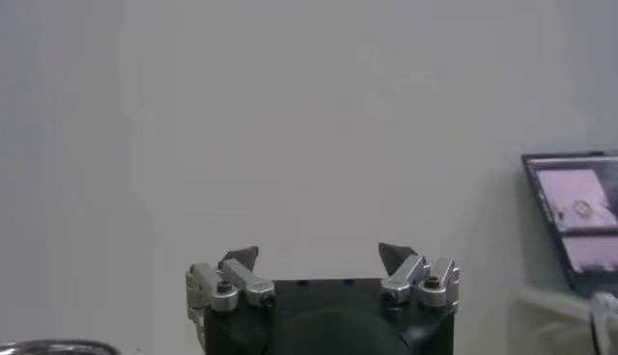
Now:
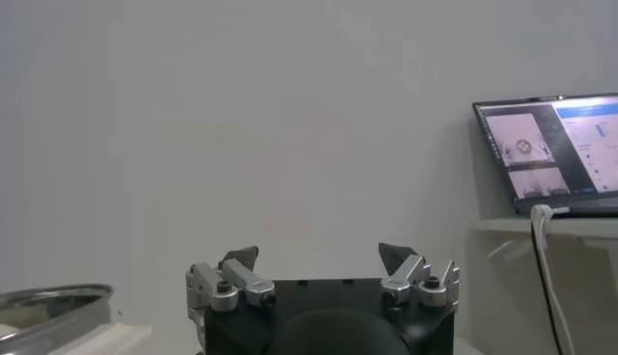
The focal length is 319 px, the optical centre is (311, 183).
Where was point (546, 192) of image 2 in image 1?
[609, 266]
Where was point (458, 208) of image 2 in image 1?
[499, 271]
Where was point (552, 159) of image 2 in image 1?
[616, 227]
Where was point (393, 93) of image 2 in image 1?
[432, 140]
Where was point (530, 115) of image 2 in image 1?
[591, 172]
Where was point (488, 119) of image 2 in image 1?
[539, 174]
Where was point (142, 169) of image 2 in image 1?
[169, 206]
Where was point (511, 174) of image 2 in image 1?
[565, 241]
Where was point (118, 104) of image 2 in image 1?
[151, 141]
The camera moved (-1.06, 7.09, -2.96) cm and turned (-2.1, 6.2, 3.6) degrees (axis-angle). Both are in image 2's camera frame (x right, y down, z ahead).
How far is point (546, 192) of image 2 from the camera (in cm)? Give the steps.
Match in image 1: (609, 266)
Lens distortion: small
Without the rotation = (609, 266) rotated by (2.1, -6.2, -3.6) degrees = (552, 231)
Disparity in y = 231 − 192 = 39 px
Pixels from centre = 231 − 183 = 48 px
Depth = (focal length × move down − pixels from centre × move ahead) ÷ disparity = (319 × 7.09 − 48 × (-2.96)) ÷ 39 = (2261.71 − (-142.08)) ÷ 39 = 2403.79 ÷ 39 = 61.6 cm
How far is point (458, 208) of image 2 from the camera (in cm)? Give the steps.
Match in image 1: (499, 271)
Lens distortion: small
Without the rotation = (499, 271) rotated by (2.1, -6.2, -3.6) degrees = (458, 244)
Disparity in y = 244 − 208 = 36 px
Pixels from centre = 244 − 183 = 61 px
Depth = (focal length × move down − pixels from centre × move ahead) ÷ disparity = (319 × 7.09 − 61 × (-2.96)) ÷ 36 = (2261.71 − (-180.56)) ÷ 36 = 2442.27 ÷ 36 = 67.8 cm
